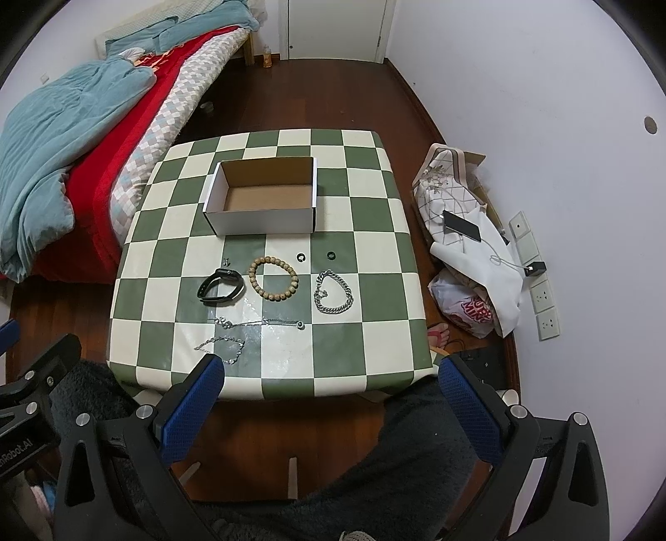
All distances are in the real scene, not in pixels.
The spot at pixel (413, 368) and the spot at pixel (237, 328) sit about 0.268 metres from each other.
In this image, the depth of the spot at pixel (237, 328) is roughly 0.358 metres.
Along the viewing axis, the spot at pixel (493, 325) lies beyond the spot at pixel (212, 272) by 0.350 metres.
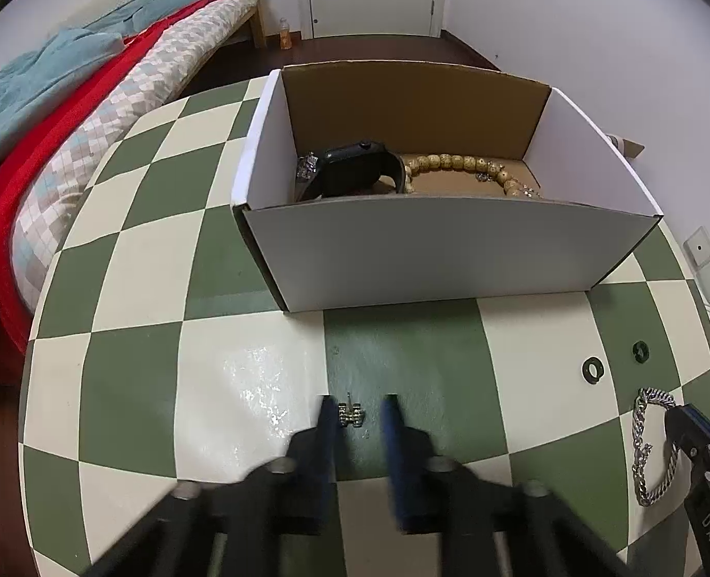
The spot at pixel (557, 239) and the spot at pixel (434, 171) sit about 0.106 metres from each other.
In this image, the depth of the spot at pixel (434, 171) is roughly 0.190 metres.
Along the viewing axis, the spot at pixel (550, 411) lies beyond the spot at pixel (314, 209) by 0.030 metres.
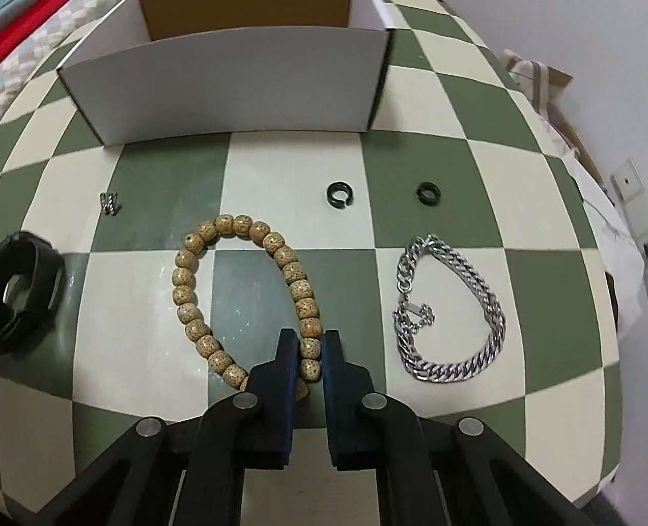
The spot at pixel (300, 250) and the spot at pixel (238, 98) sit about 0.086 metres from each other.
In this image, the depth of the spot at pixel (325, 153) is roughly 0.164 metres.
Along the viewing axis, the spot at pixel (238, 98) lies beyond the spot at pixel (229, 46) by 0.031 metres.
